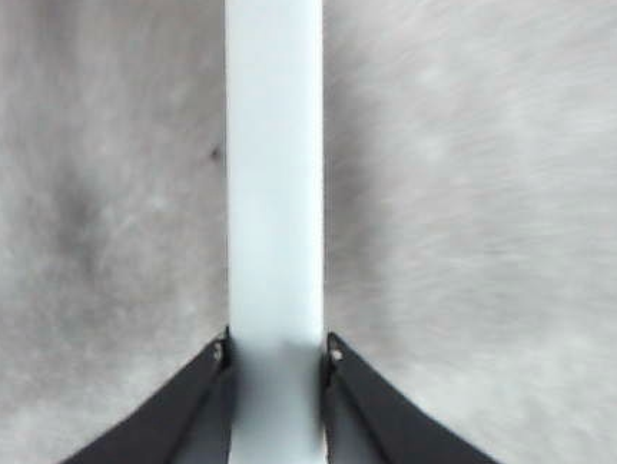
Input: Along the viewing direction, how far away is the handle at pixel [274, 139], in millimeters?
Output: Approximately 115 millimeters.
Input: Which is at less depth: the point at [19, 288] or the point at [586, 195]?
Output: The point at [19, 288] sits closer.
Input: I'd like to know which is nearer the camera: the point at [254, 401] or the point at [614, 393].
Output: The point at [254, 401] is closer.
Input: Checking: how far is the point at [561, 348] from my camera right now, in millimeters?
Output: About 199 millimeters.
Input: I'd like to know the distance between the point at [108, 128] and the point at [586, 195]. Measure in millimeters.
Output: I get 145 millimeters.
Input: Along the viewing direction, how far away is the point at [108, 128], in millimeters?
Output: 181 millimeters or so.
